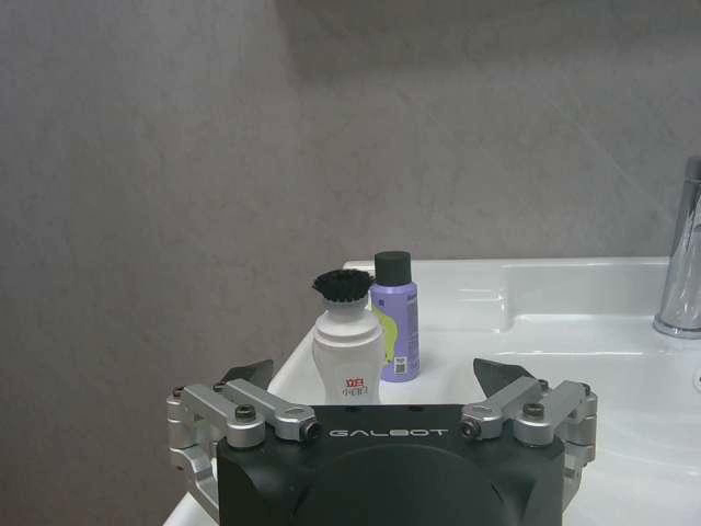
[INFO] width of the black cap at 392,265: 32 millimetres
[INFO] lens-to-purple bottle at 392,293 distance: 392 millimetres
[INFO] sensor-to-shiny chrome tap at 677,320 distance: 464 millimetres
